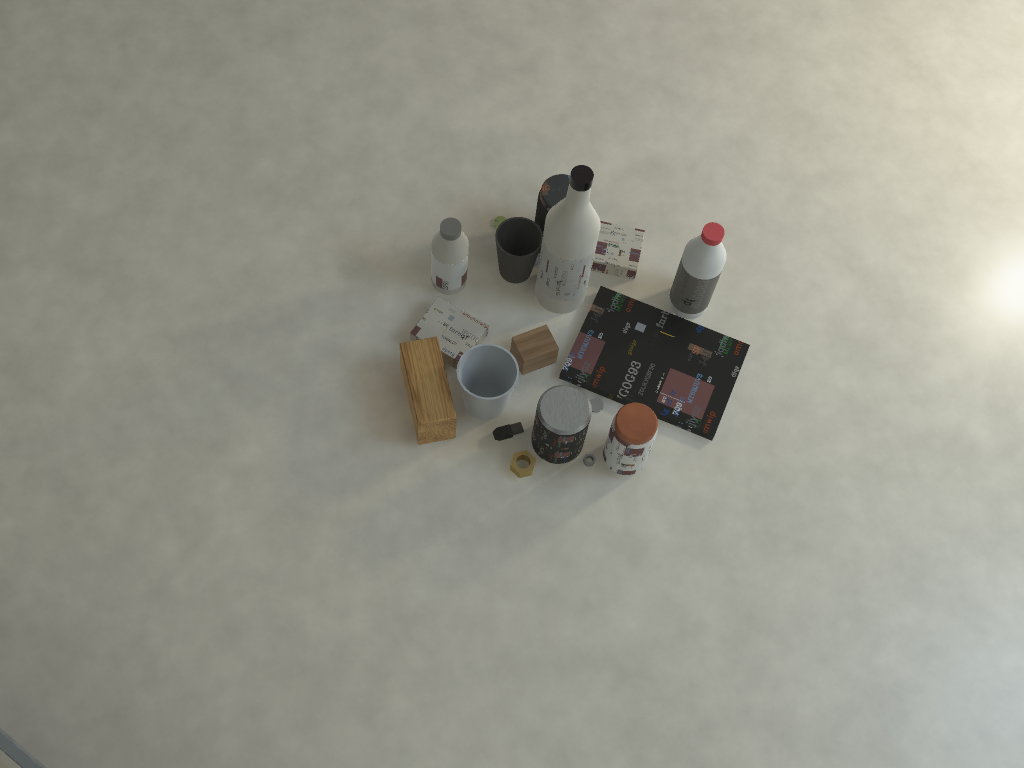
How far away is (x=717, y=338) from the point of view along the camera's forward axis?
191.0cm

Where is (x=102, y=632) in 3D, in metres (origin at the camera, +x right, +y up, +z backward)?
(-0.529, -0.321, -1.681)

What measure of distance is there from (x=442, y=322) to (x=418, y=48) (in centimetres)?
52.8

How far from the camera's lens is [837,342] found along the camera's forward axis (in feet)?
6.35

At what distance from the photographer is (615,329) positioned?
1.91 meters

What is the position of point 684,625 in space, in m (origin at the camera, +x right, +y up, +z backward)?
(0.230, -0.322, -1.732)

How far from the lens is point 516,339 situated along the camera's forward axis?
1854 millimetres

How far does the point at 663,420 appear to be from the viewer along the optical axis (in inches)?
73.24

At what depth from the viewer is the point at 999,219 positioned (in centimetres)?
205.2

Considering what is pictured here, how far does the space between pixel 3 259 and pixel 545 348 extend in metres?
0.81

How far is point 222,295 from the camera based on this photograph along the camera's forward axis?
1907 millimetres

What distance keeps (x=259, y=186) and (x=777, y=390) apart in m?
0.84

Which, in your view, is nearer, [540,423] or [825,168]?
[540,423]

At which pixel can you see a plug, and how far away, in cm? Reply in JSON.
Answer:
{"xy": [507, 431], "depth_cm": 182.4}

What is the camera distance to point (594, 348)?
1.89m

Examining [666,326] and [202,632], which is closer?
[202,632]

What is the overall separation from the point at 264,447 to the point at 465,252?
39.3 cm

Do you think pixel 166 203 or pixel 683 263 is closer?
pixel 683 263
